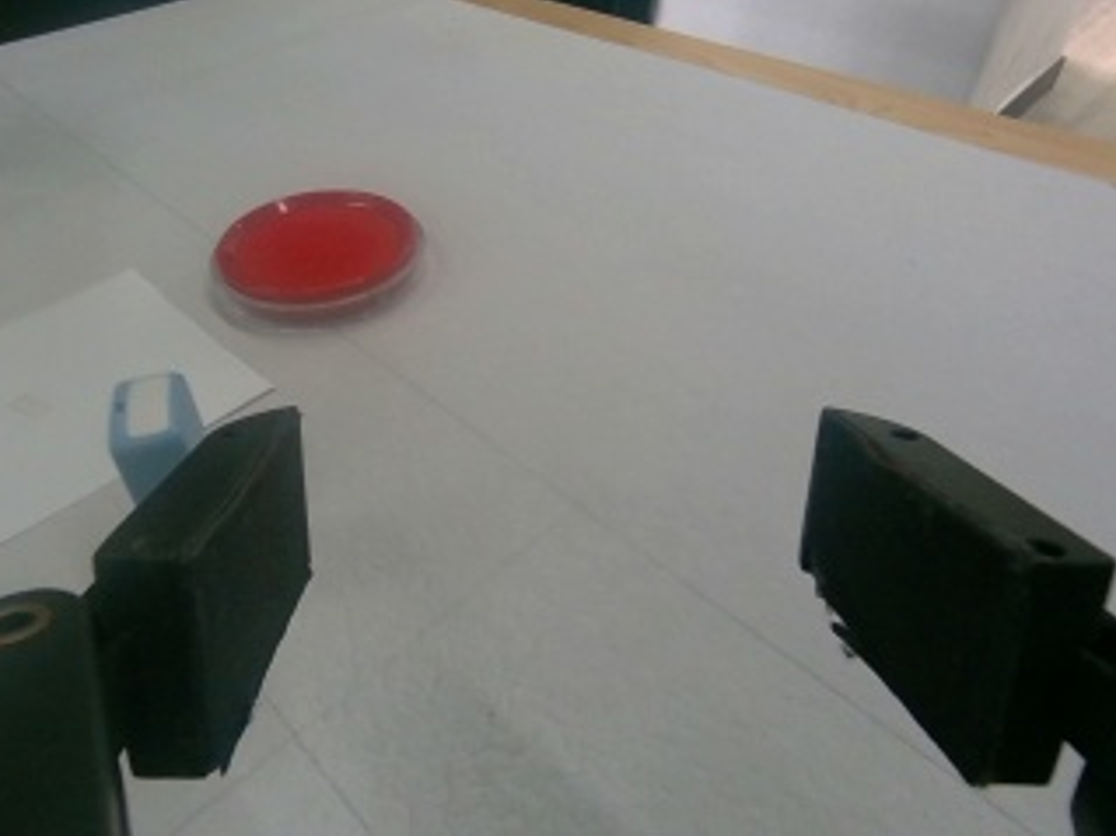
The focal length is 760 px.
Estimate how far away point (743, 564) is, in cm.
19.3
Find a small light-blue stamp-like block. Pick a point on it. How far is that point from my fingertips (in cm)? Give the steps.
Where the fingertips would meet: pixel (547, 473), depth ≈ 11.2 cm
Small light-blue stamp-like block: pixel (152, 407), depth ≈ 15.2 cm
Ahead = object depth - fingertip depth = 15.2 - 11.2 = 4.0 cm
Right of the fingertips ≈ -7.6 cm
Down from the fingertips ≈ -1.0 cm
Distance = sqrt(ahead^2 + right^2 + down^2) = sqrt(4.0^2 + (-7.6)^2 + (-1.0)^2) = 8.6 cm
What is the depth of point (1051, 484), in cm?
21.0
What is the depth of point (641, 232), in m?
0.31
